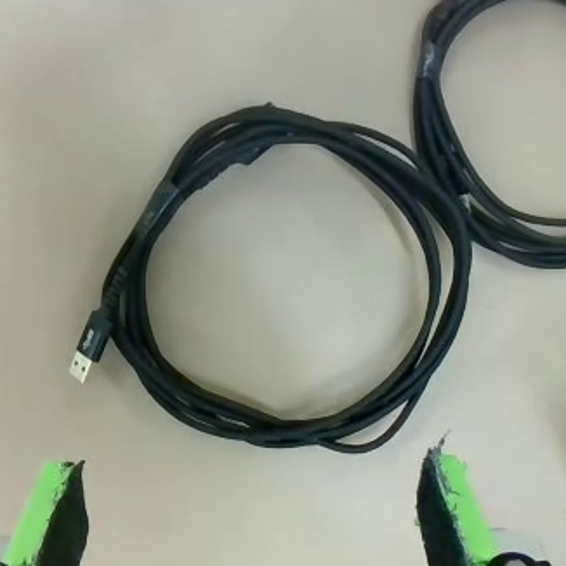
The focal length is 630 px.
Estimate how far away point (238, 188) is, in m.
0.309
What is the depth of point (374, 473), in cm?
31.1
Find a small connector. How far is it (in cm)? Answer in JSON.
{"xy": [98, 330], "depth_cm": 28.9}
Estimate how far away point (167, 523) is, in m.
0.309
